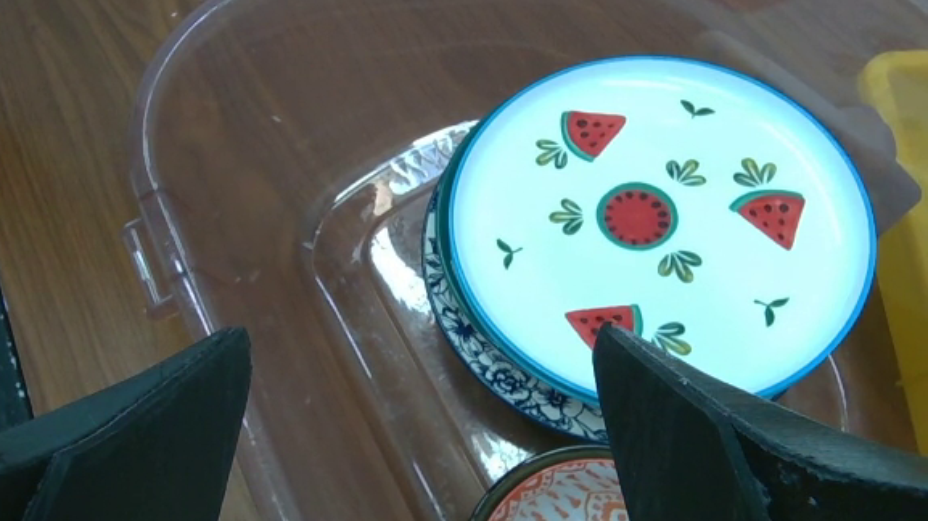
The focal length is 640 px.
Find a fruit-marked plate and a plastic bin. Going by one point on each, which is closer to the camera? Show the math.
Fruit-marked plate: pixel (661, 198), depth ≈ 33.5 cm
Plastic bin: pixel (304, 110), depth ≈ 38.5 cm
Depths: 33.5 < 38.5
Closer to the camera: fruit-marked plate
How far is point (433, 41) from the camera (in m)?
0.39
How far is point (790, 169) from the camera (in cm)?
32.8
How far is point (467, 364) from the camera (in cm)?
32.5
